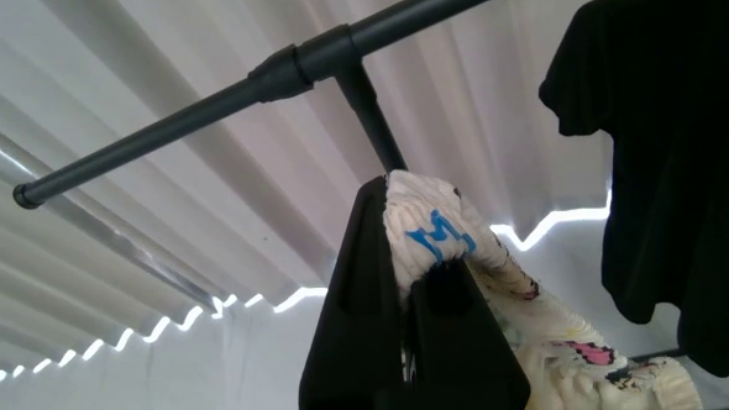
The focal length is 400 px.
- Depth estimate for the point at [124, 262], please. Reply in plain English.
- Maybe 133 cm.
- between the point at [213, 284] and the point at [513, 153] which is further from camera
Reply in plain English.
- The point at [213, 284] is the more distant one.
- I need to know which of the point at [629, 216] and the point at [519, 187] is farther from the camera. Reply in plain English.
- Looks like the point at [519, 187].
